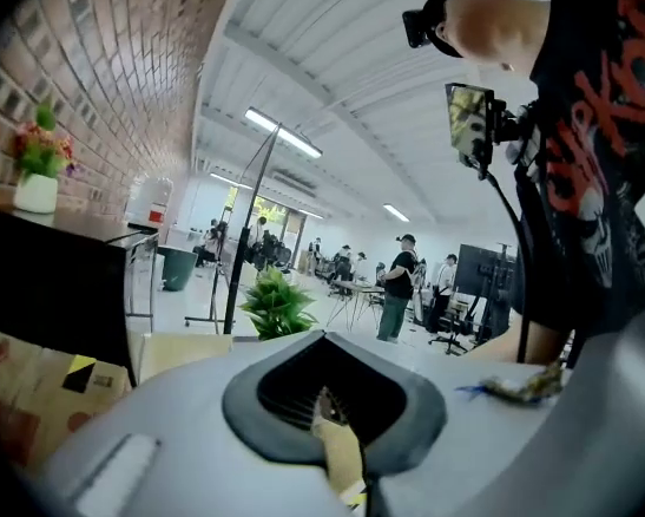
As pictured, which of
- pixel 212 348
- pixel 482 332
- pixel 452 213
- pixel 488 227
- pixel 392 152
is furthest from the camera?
pixel 452 213

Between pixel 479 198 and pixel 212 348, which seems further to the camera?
pixel 479 198

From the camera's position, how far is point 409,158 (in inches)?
93.06

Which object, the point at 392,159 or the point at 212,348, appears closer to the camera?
the point at 212,348

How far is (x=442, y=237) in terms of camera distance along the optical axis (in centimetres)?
368.5

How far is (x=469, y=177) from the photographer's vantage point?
7.106ft

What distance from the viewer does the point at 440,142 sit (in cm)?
175.8

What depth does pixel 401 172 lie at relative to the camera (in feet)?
8.87

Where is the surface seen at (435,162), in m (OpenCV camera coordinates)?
(1.754, -1.492, 2.206)

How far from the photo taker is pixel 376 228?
4.48 metres

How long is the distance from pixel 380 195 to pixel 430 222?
4.834 ft

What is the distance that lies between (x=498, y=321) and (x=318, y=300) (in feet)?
10.57

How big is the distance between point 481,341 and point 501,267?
1.07 meters

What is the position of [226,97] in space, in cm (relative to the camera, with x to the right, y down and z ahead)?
(-145.8, -227.0, 184.4)

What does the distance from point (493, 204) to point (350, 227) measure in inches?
137.53

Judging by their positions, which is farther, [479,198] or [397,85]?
[479,198]

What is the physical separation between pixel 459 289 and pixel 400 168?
7.182 feet

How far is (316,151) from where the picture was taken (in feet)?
7.41

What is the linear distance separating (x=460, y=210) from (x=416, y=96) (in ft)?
10.49

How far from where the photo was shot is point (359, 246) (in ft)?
15.23

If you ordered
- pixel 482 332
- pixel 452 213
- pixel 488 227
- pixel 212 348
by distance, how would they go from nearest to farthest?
pixel 212 348 < pixel 482 332 < pixel 488 227 < pixel 452 213

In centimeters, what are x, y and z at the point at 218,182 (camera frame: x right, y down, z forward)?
(-274.8, -192.1, 410.3)

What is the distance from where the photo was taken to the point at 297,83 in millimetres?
1336
